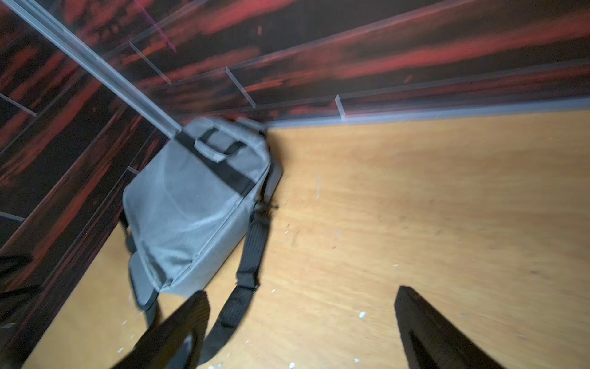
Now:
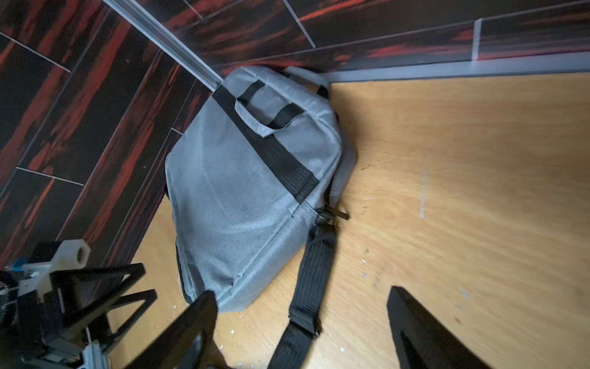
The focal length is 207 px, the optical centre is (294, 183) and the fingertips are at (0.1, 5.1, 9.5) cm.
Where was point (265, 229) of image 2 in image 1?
[218, 220]
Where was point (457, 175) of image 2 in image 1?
[333, 173]
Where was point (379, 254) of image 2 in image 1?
[295, 225]
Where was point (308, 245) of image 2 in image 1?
[249, 225]
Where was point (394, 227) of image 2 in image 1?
[303, 207]
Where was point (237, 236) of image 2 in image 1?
[195, 230]
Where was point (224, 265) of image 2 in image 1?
[184, 253]
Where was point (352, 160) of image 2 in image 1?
[279, 173]
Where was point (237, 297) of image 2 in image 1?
[195, 271]
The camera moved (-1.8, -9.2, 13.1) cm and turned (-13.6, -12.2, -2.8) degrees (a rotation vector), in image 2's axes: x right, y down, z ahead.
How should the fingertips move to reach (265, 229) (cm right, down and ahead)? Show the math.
Match in image 1: (218, 220)
Lens distortion: small
Corrected for the turn = (218, 220) rotated by (13.6, 12.2, 2.8) degrees = (265, 167)
Parallax in y = 167 - 229 = -62 px
Pixels from centre = 167 - 183 = -16 px
Depth = (focal length * move down - pixels from centre * move ahead) / parallax = (207 * (-9.2) - (-16) * 13.1) / (-62) = (-1904.4 - (-209.6)) / (-62) = -1694.8 / (-62) = 27.3 cm
Right of the camera ≈ -3.8 cm
Down from the camera ≈ 5.7 cm
Offset = (right, down, depth) - fingertips = (-3.8, 5.7, 27.3) - (0.1, 5.1, 9.5) = (-3.9, 0.6, 17.8) cm
Would the fingertips close on that exact spot? no
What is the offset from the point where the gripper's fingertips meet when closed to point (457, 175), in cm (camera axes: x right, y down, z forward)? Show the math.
Match in image 1: (333, 173)
Lens distortion: small
Corrected for the turn = (333, 173) rotated by (13.6, 12.2, 2.8) degrees = (386, 123)
Parallax in x = 386 - 457 = -71 px
Pixels from centre = 386 - 294 = 92 px
Depth = (focal length * move right - pixels from centre * move ahead) / parallax = (207 * (-1.8) - 92 * 13.1) / (-71) = (-372.6 - 1205.2) / (-71) = -1577.8 / (-71) = 22.2 cm
Right of the camera = (x - centre x) * depth / focal length = (457 - 294) * 22.2 / 207 = 17.5 cm
Down from the camera = (y - centre y) * depth / focal length = (175 - 183) * 22.2 / 207 = -0.9 cm
Offset = (right, down, depth) - fingertips = (17.5, -0.9, 22.2) - (0.1, 5.1, 9.5) = (17.4, -6.0, 12.7) cm
Would the fingertips close on that exact spot? no
